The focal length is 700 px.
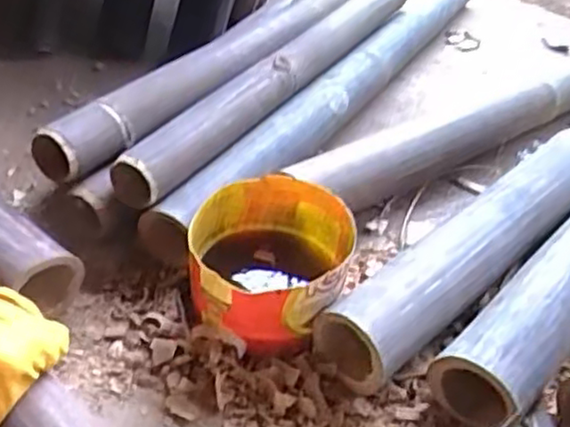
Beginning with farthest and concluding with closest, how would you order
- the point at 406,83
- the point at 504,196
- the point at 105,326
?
1. the point at 406,83
2. the point at 504,196
3. the point at 105,326

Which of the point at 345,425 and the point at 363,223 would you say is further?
the point at 363,223

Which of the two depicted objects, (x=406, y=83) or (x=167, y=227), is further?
(x=406, y=83)

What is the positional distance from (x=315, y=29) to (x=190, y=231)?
0.356 metres

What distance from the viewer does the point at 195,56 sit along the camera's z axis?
2.729 feet

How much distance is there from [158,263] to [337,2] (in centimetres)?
49.8

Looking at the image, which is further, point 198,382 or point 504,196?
point 504,196

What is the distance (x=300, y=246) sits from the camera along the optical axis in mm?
722

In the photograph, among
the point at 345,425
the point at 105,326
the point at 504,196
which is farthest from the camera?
the point at 504,196

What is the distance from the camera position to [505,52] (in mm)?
1115

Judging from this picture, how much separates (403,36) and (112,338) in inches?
23.74

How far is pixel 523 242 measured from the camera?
2.273 feet

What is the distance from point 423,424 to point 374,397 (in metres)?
0.045

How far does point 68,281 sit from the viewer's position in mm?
637

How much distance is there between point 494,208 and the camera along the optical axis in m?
0.695

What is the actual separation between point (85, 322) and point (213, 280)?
0.480 feet

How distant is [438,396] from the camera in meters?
0.607

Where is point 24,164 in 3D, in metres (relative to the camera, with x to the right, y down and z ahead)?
(-0.308, -0.058, 0.809)

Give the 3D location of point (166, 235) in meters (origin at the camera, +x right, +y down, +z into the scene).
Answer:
(-0.117, 0.022, 0.687)

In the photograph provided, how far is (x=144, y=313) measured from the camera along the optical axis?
655 mm

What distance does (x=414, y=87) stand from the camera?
1.009 meters

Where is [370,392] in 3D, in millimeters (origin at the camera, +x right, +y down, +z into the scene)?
(70, 149, 592)

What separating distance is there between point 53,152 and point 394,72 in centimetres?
49.8
